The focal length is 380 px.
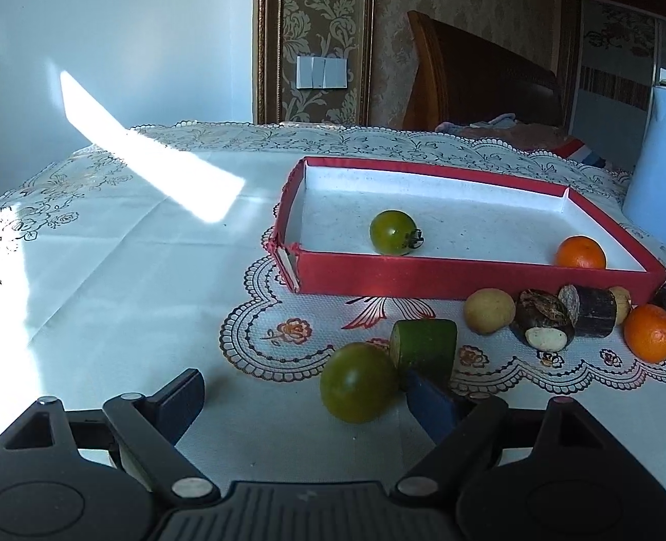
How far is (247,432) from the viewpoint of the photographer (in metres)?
0.15

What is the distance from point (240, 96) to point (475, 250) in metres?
0.76

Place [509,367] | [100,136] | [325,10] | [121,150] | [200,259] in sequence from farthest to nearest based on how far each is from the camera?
[325,10]
[100,136]
[121,150]
[200,259]
[509,367]

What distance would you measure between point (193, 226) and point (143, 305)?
0.11 metres

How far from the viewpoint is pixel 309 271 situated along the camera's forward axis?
0.700 ft

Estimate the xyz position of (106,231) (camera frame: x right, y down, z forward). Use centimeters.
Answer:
(-19.0, -3.4, 28.3)

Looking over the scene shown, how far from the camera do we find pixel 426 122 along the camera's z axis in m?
1.25

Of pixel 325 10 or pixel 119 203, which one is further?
pixel 325 10

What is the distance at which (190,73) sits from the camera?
2.488ft

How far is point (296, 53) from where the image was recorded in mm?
864

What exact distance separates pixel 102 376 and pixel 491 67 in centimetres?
179.6

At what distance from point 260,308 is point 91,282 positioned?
0.395 ft

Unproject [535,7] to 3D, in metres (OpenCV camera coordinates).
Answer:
(1.288, -1.626, 1.724)

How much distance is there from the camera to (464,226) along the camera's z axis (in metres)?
0.33

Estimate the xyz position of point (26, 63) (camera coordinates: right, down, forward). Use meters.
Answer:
(-0.617, -0.439, 0.515)

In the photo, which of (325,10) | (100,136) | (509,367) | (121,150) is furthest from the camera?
(325,10)

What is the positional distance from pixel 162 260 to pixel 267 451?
167 mm

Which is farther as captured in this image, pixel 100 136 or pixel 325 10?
pixel 325 10

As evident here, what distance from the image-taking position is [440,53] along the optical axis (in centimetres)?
115.6

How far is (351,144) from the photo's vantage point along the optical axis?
0.58 m

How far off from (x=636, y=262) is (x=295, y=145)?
1.521 ft

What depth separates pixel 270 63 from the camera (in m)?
0.82

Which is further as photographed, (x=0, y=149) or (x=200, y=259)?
(x=0, y=149)
